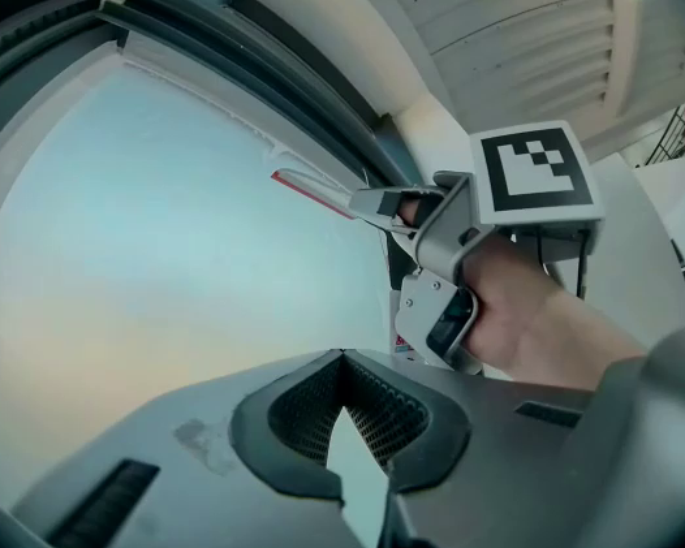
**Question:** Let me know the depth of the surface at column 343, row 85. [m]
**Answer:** ~0.654 m

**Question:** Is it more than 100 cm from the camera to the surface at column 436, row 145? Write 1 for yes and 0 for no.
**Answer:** 0

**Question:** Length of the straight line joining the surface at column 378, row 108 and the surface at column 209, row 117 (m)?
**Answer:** ~0.958 m

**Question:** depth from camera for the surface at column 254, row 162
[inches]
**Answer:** ~9.0 in

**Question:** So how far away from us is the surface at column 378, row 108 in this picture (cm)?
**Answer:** ~79.7 cm

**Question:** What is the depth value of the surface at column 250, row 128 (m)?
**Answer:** ~0.231 m

